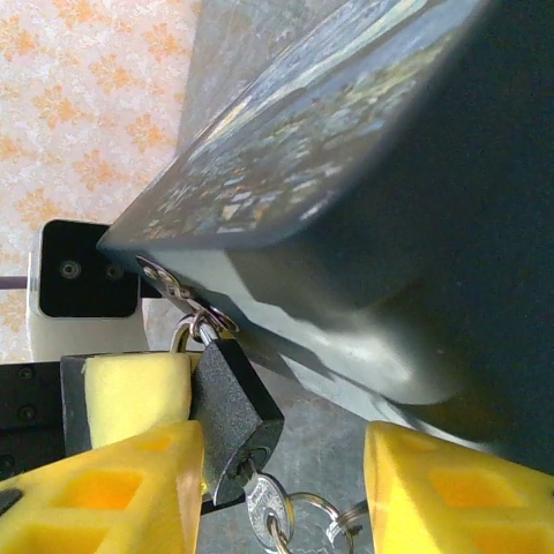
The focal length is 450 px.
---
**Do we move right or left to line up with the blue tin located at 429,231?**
right

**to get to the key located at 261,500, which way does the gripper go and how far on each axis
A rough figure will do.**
6 millimetres left, 24 millimetres down, 5 millimetres forward

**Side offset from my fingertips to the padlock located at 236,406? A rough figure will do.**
12 millimetres left

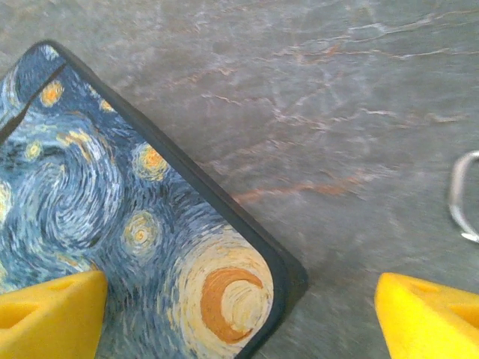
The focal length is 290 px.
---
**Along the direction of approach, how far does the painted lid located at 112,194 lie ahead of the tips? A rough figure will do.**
26 millimetres

